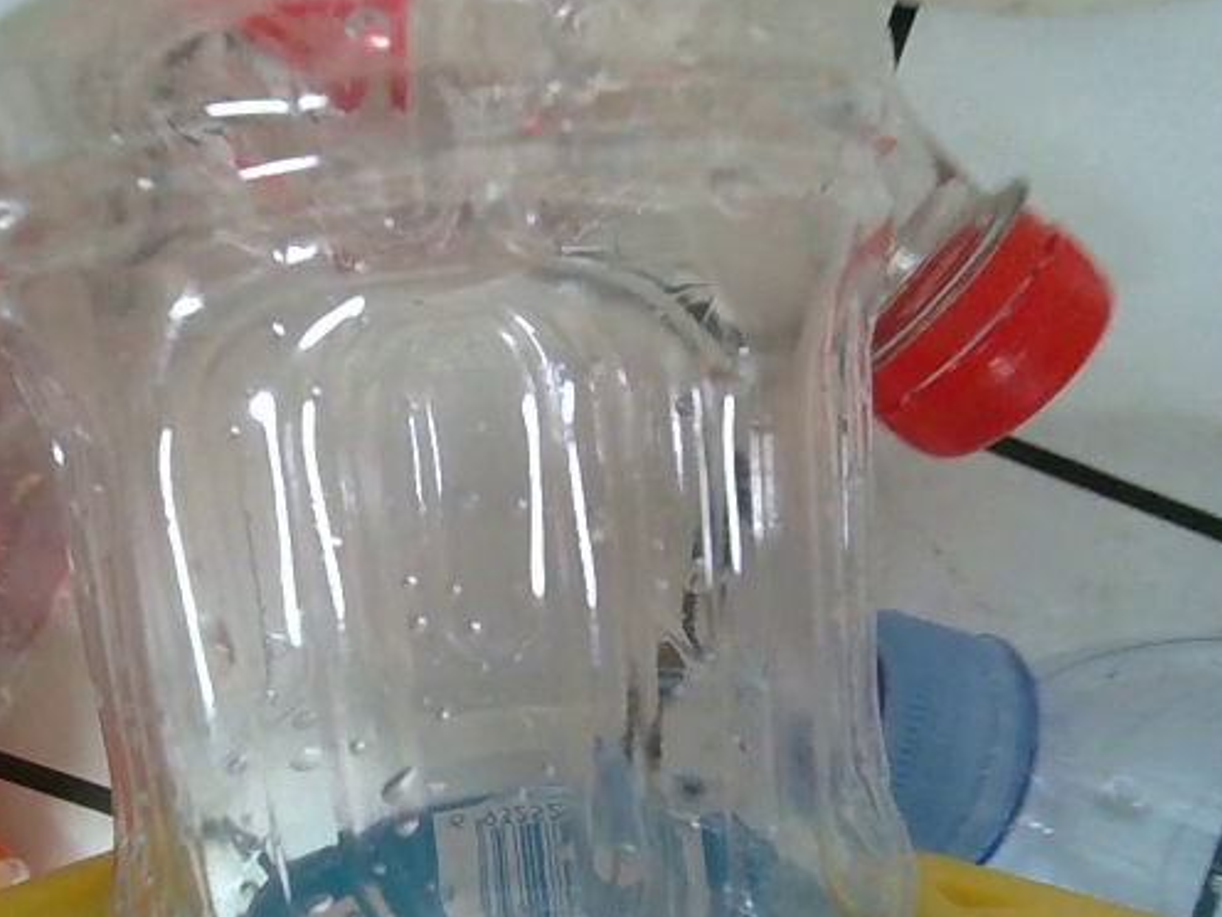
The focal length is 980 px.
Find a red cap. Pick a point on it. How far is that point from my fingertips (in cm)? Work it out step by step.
Where the fingertips would meet: at (523, 899), depth ≈ 9.3 cm
Red cap: at (996, 321), depth ≈ 11.2 cm
Ahead = object depth - fingertip depth = 11.2 - 9.3 = 1.9 cm
Right of the fingertips ≈ 5.5 cm
Down from the fingertips ≈ -6.0 cm
Distance = sqrt(ahead^2 + right^2 + down^2) = sqrt(1.9^2 + 5.5^2 + (-6.0)^2) = 8.4 cm
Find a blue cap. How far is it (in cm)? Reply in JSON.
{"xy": [959, 728], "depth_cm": 11.0}
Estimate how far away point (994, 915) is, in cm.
7.3
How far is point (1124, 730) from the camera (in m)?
0.16
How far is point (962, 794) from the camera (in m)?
0.11
